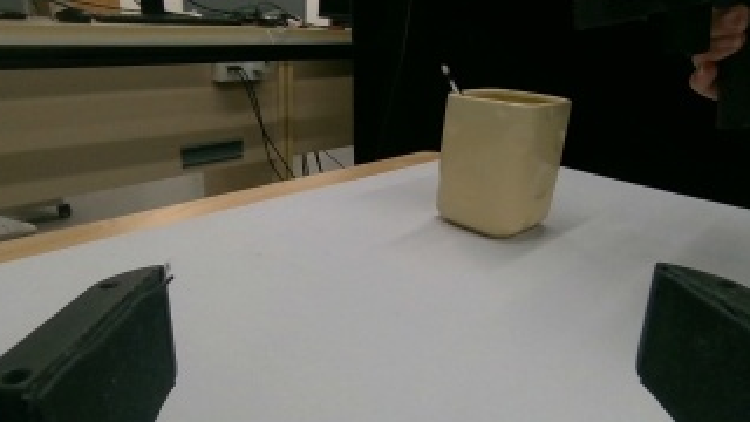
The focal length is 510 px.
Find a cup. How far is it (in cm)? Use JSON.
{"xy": [505, 123], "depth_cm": 38.0}
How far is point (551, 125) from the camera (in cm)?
39.4
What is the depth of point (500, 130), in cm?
38.3
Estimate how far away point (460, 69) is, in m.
1.20
